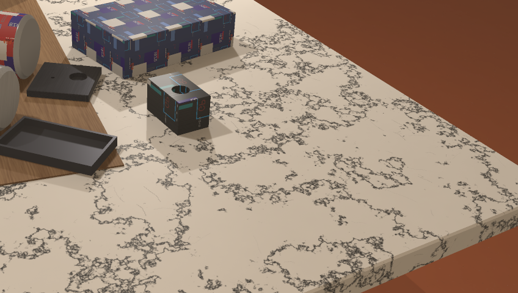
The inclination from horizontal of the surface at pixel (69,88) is 0 deg.
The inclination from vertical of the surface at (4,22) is 66 deg.
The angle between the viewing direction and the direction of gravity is 59 deg.
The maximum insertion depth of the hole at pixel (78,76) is 0.005 m.
